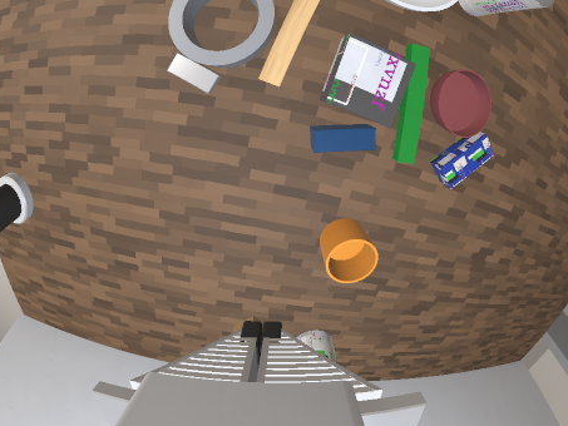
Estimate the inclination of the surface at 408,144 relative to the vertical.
89°
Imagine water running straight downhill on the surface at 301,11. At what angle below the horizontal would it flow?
0°
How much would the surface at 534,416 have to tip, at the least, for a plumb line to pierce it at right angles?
90°
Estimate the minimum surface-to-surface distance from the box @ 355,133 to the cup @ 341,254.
102 mm
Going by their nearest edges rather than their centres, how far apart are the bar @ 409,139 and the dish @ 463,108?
14 mm
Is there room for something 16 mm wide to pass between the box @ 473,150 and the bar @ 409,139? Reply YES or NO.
YES
